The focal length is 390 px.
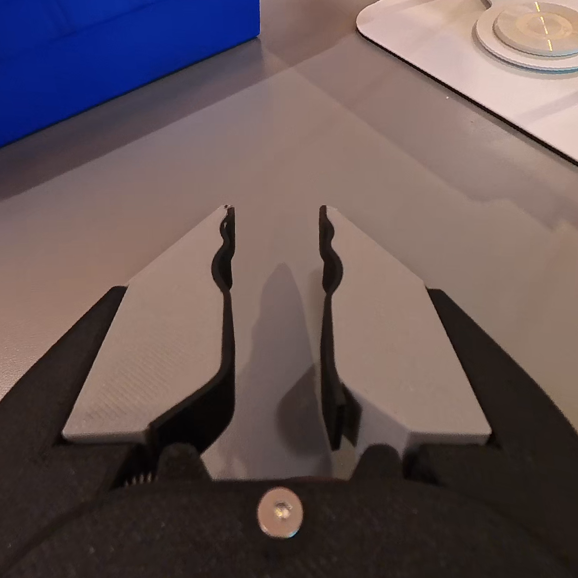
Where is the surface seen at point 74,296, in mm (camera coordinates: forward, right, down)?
(193, -108, 2)

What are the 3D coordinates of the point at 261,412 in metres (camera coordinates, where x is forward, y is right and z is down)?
(0.165, -0.012, 0.049)

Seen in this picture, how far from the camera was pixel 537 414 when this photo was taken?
0.231ft

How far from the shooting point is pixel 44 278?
198 millimetres

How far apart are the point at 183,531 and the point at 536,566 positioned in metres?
0.042

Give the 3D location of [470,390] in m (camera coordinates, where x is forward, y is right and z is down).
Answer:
(0.073, 0.032, 0.018)

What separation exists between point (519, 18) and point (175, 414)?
1.112ft

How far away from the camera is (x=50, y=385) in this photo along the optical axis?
0.071m

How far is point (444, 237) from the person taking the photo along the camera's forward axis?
0.648 ft

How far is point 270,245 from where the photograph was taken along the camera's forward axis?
0.200 meters

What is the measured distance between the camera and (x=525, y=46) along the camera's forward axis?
0.244m

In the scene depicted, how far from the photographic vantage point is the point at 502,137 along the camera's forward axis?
0.741 feet

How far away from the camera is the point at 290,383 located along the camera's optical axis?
17.0cm

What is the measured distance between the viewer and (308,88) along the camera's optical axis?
0.255 meters
